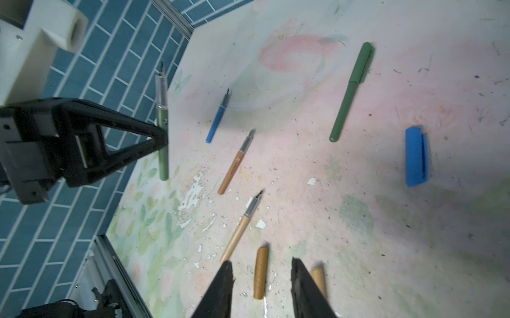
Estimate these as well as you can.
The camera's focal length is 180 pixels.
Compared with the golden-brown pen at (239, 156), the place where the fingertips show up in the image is lower.
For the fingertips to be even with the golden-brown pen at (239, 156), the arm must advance 9.2 inches.
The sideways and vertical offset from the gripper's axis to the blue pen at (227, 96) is 2.6 inches to the left and 1.5 inches up.
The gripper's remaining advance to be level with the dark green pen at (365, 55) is 8.5 inches.
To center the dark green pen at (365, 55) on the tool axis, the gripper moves 5.7 inches to the right and 4.1 inches up.
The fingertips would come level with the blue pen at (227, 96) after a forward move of 14.3 inches.
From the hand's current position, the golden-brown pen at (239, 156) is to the left.
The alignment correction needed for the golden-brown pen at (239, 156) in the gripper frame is 1.2 inches to the left and 1.6 inches down.
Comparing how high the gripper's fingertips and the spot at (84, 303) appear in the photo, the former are higher.
